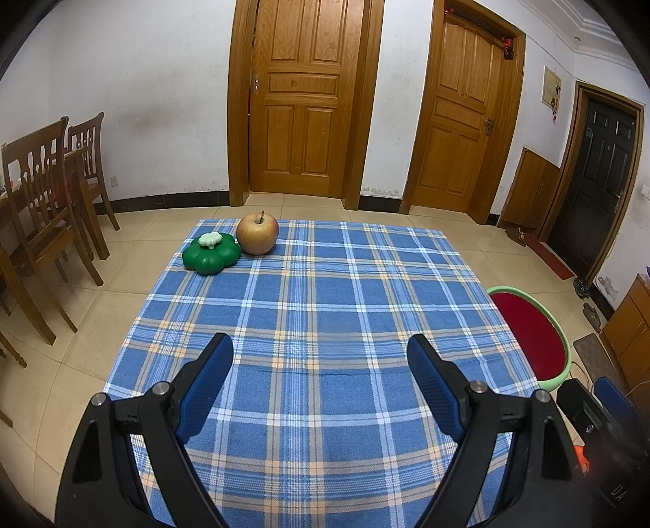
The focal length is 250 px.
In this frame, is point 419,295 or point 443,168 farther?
point 443,168

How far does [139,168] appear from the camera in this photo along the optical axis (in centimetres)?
147.8

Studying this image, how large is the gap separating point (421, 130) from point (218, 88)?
1.46 m

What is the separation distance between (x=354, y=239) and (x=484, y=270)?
4.651ft

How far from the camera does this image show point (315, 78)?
1.45 m

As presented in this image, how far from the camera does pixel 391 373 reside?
250 mm

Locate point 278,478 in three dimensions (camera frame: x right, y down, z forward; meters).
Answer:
(-0.037, 0.176, 0.152)

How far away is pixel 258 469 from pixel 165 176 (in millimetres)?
2037

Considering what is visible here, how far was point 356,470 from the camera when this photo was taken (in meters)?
0.16

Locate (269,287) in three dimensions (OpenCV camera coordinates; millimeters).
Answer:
(-73, 27, 343)

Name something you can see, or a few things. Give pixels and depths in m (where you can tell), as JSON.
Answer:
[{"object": "blue plaid cloth", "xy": [325, 309], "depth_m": 0.321}, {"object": "pale knob", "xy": [211, 239], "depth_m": 0.357}, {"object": "apple", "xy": [257, 234], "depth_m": 0.371}, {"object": "dark door", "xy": [601, 183]}]

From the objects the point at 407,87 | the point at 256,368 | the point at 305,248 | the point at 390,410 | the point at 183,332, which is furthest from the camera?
the point at 407,87

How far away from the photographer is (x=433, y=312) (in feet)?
1.08

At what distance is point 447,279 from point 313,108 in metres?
1.74

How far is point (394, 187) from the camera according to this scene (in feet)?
5.98

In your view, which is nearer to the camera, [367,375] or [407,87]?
[367,375]

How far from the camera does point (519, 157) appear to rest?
5.309 feet

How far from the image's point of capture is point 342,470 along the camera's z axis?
0.536 feet
